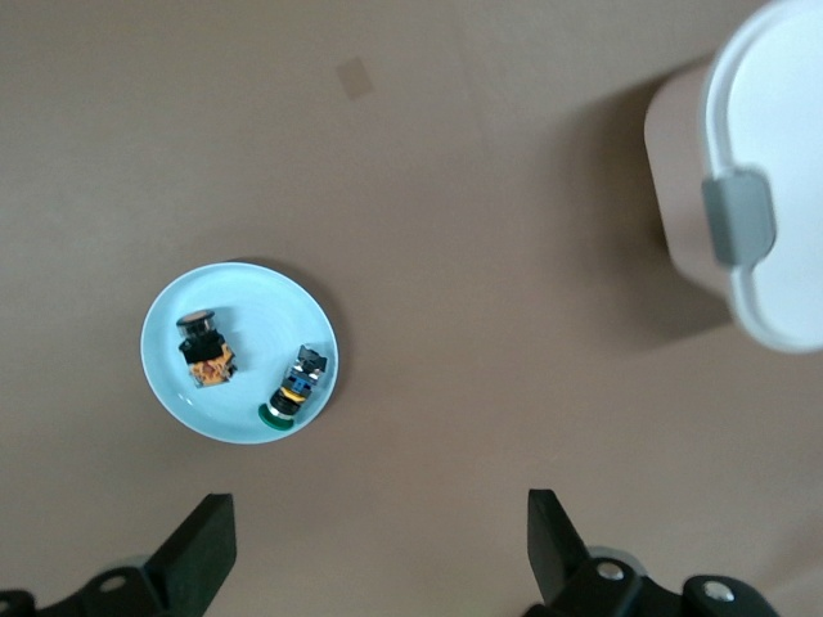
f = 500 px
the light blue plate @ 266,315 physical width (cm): 18.0
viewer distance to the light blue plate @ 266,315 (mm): 482
